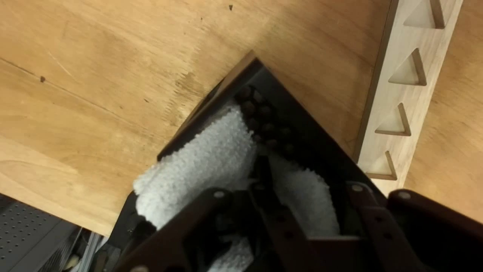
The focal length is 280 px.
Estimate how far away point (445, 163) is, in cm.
29.1
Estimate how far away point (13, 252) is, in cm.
81.6
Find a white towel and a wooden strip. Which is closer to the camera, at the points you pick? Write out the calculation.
White towel: pixel (212, 163), depth ≈ 13.5 cm
Wooden strip: pixel (411, 56), depth ≈ 24.9 cm
Compare the depths: 13.5 < 24.9
Closer to the camera: white towel
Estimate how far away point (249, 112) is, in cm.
13.7
